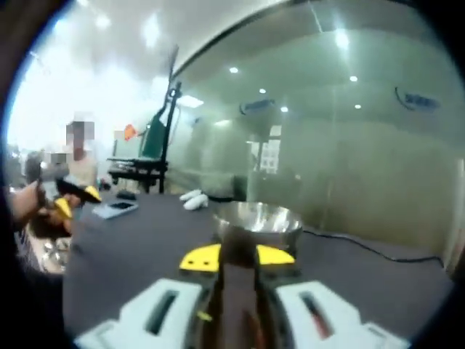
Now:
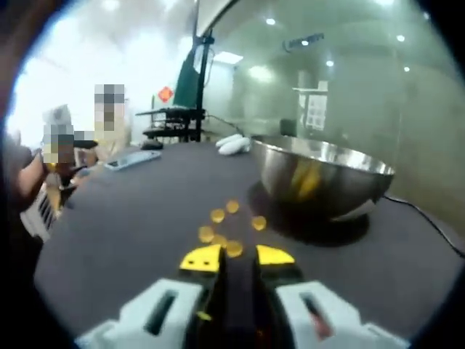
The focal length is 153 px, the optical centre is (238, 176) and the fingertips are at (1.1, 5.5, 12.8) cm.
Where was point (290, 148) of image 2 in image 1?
[237, 213]
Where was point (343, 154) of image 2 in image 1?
[273, 214]
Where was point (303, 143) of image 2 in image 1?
[247, 207]
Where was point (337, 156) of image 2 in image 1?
[269, 217]
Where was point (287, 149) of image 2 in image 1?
[235, 214]
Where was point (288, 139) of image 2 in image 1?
[235, 204]
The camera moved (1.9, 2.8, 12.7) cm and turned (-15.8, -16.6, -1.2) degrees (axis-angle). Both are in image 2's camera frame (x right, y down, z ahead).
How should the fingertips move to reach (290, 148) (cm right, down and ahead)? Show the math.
Same point in image 1: (237, 213)
Lens distortion: too large to triangulate
Depth ~ 24.8 cm
Right of the camera ~ 8.8 cm
Down from the camera ~ -4.7 cm
From the fingertips = (right, down, depth) - fingertips = (8.8, -4.7, 24.8) - (1.1, 5.5, 12.8) = (7.7, -10.2, 12.0) cm
Is that point where the fingertips would close? no
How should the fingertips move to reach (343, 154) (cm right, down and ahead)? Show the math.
Same point in image 1: (273, 214)
Lens distortion: too large to triangulate
Depth ~ 21.7 cm
Right of the camera ~ 17.9 cm
Down from the camera ~ -3.7 cm
From the fingertips = (right, down, depth) - fingertips = (17.9, -3.7, 21.7) - (1.1, 5.5, 12.8) = (16.8, -9.2, 8.9) cm
Is that point where the fingertips would close? no
